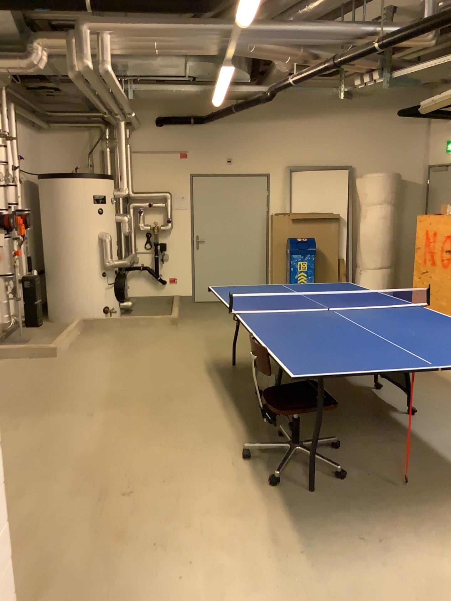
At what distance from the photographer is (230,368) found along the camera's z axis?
468 centimetres

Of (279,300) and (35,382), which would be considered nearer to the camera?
(279,300)

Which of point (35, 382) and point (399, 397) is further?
point (35, 382)

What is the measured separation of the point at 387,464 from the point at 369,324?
89 centimetres

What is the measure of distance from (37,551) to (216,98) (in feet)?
13.7

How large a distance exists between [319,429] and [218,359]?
1.66 metres

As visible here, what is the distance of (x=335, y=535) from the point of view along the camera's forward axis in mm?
2371

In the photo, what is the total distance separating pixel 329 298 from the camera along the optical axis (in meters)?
3.84

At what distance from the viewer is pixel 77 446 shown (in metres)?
3.22

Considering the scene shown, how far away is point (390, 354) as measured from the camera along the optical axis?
269 centimetres

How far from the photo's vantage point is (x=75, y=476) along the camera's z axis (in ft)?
9.41

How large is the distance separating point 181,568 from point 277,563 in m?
0.42

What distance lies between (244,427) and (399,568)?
4.96ft

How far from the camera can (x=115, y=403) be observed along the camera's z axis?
3906 mm

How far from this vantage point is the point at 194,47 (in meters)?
4.61

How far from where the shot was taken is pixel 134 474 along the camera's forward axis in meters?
2.90

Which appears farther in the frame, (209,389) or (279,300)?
(209,389)

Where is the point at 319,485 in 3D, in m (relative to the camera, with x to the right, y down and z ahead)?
(0.53, 1.07, 2.79)

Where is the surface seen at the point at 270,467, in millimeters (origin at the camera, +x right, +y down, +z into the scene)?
(272, 1036, 2994)

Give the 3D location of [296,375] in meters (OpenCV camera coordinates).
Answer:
(0.35, 0.40, 2.47)

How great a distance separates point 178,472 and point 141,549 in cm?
68
